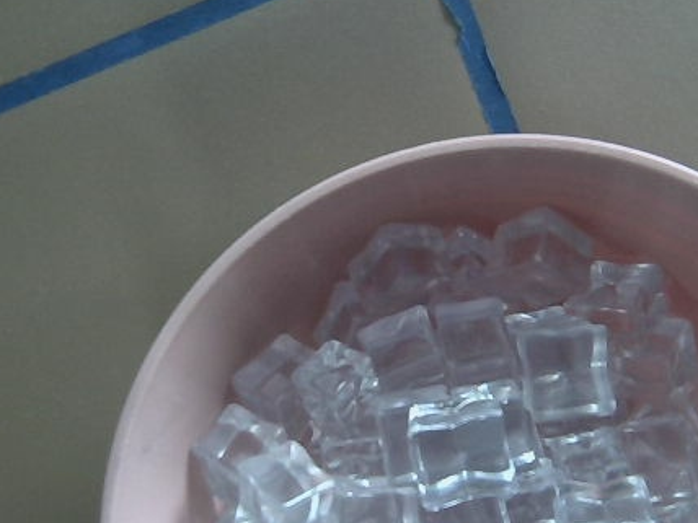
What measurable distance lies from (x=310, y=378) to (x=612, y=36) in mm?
167

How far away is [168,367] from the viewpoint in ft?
0.638

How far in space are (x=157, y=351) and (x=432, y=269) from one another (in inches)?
3.37

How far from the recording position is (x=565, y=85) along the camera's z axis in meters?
0.276

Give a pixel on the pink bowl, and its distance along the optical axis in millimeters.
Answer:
(181, 439), 216 millimeters

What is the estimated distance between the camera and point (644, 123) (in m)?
0.271

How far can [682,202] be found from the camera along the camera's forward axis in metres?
0.183

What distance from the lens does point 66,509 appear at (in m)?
0.294

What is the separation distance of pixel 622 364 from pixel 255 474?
4.46 inches

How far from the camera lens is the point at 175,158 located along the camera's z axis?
29.5cm

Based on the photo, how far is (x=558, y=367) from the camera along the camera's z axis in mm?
207

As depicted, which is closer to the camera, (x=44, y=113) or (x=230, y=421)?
(x=230, y=421)

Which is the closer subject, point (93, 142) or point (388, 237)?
point (388, 237)

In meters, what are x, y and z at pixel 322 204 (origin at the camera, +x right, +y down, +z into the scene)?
(-0.007, -0.014, 0.188)

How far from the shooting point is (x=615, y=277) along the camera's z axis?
0.226 meters

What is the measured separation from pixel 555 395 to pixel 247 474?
90 mm

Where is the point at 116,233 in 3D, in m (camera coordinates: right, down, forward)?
(-0.089, -0.011, 0.296)
